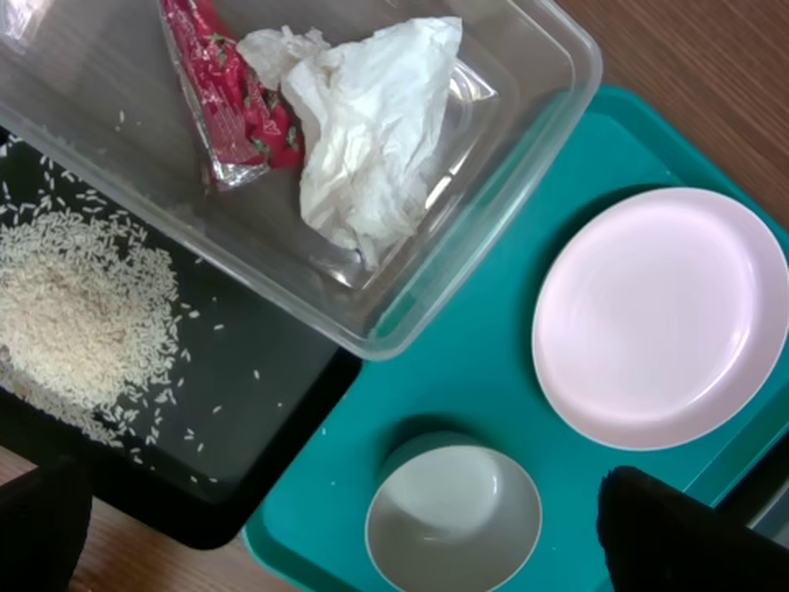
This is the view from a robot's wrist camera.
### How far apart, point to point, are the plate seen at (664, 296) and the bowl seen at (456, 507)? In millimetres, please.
218 mm

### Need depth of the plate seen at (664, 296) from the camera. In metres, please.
0.38 m

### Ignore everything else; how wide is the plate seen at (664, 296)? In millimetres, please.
189 mm

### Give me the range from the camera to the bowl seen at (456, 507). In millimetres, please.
407 mm

